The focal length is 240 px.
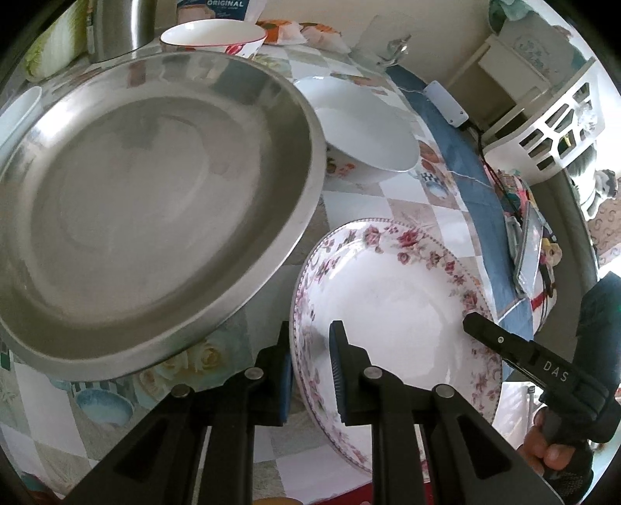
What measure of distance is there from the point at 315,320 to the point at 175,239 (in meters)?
0.091

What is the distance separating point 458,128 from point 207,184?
0.533m

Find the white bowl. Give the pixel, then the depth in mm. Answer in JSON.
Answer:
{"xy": [369, 136], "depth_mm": 189}

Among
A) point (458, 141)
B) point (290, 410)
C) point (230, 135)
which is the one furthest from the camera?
point (458, 141)

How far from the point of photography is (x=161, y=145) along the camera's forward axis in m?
0.139

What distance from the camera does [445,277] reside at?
18.2 centimetres

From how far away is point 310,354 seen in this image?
118 mm

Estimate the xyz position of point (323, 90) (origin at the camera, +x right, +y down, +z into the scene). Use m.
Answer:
(0.013, -0.155, 0.167)

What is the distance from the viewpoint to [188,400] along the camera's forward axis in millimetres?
61

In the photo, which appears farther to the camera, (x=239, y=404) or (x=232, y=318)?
(x=232, y=318)

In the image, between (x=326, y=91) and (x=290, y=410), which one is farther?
(x=326, y=91)

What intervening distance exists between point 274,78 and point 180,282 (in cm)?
14.5

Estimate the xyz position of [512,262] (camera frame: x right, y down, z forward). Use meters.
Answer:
(0.338, -0.008, 0.290)

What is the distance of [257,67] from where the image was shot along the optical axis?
0.126 meters

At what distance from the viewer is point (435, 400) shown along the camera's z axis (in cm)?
6.2

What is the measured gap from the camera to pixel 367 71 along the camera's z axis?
320 millimetres

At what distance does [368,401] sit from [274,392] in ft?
0.105

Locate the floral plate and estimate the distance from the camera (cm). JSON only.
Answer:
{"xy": [392, 307], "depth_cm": 16.3}

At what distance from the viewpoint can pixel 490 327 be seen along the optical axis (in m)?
0.142

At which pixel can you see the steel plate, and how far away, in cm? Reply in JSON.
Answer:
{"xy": [155, 202], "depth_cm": 12.8}
